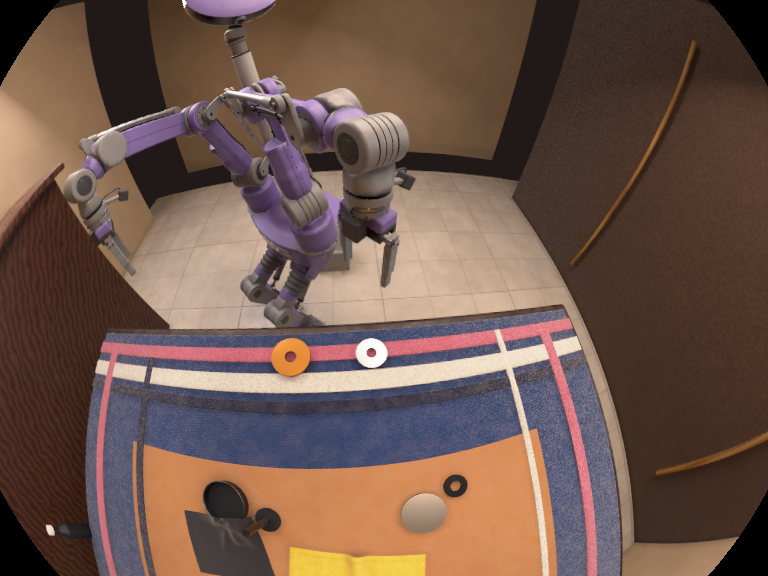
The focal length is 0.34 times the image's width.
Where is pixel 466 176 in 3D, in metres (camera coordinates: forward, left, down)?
(2.608, -0.910, -1.230)

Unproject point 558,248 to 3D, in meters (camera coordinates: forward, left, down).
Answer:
(1.861, -1.480, -0.335)

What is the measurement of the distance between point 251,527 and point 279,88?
916 millimetres

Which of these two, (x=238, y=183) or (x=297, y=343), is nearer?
(x=297, y=343)

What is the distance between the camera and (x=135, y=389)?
0.473 metres

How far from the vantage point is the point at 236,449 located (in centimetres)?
45.7

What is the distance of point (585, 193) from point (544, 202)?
506 mm

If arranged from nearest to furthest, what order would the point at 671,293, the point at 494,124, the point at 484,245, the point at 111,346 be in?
1. the point at 111,346
2. the point at 671,293
3. the point at 484,245
4. the point at 494,124

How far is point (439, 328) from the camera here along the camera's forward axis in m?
0.690

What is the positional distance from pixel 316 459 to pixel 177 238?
7.567 feet

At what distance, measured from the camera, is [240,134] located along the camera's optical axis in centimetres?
230.1

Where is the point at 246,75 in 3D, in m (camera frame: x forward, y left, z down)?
(0.450, 0.355, -0.548)

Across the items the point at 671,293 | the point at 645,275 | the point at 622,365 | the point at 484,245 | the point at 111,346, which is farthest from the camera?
the point at 484,245

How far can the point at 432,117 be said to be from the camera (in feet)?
8.161

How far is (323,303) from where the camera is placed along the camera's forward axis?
1.551 m

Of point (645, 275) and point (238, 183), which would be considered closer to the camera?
point (238, 183)

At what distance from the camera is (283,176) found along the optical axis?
60.6 cm

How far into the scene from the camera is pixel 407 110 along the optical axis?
240.2cm

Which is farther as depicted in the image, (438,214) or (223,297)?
(438,214)

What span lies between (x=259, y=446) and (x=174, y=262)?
1.930m

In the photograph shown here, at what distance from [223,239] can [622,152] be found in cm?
300.0

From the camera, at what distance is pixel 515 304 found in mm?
1650

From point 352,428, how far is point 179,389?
0.479m
